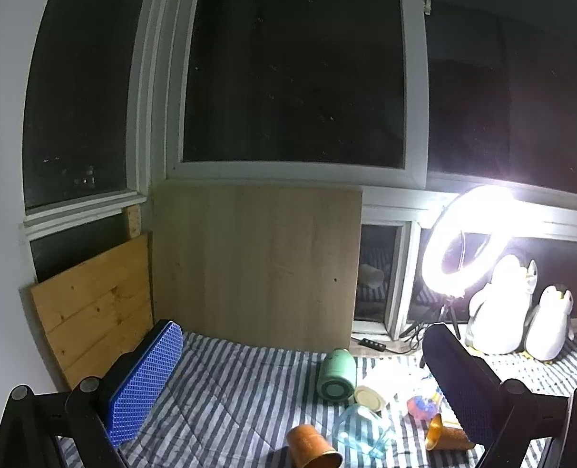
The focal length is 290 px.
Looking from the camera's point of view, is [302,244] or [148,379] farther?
[302,244]

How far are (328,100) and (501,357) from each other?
81.2cm

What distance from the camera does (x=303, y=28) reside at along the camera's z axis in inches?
24.56

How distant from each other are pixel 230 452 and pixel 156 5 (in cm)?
112.7

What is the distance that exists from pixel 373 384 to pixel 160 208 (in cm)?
68.7

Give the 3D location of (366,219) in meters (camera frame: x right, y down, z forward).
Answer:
(0.190, -0.036, 0.697)

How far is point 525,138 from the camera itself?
582mm

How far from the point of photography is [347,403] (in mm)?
515

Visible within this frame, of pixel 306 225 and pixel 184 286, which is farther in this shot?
pixel 184 286

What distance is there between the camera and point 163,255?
76.2cm

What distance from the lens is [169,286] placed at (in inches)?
29.93

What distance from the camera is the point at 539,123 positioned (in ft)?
1.832

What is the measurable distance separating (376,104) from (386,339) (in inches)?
24.63

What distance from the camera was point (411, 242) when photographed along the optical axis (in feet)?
2.243

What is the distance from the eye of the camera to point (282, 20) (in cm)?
62.9

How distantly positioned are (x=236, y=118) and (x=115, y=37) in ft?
1.461

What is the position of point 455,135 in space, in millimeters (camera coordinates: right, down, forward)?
(427, -255, 633)

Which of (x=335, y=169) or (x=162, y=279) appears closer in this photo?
(x=335, y=169)

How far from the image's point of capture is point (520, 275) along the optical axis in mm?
565

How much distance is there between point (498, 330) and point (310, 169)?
0.652 meters

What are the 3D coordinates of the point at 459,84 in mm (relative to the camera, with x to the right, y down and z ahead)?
(440, -393, 596)
